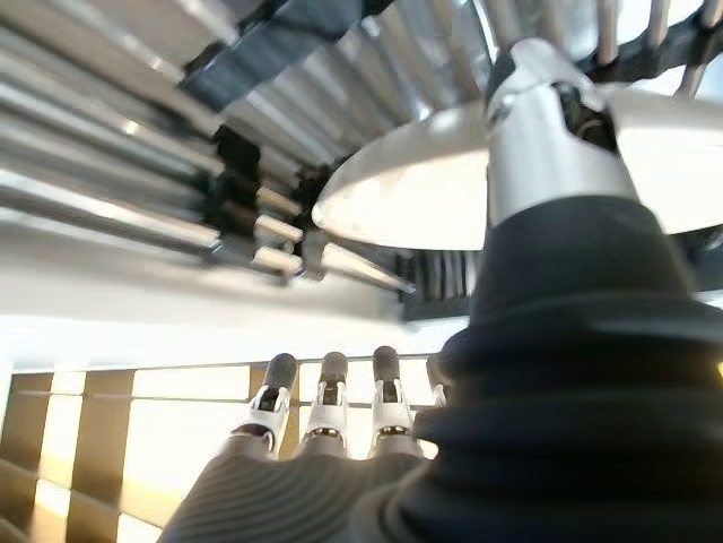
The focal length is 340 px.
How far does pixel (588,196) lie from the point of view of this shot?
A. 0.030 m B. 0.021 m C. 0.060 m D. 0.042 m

C. 0.060 m

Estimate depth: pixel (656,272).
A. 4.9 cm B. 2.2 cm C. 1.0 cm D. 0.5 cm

A. 4.9 cm

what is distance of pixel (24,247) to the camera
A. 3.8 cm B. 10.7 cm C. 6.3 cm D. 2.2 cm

B. 10.7 cm

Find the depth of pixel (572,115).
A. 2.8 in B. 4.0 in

A. 2.8 in

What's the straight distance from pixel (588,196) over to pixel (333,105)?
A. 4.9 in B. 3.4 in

A. 4.9 in

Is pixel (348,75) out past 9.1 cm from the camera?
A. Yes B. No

A. Yes

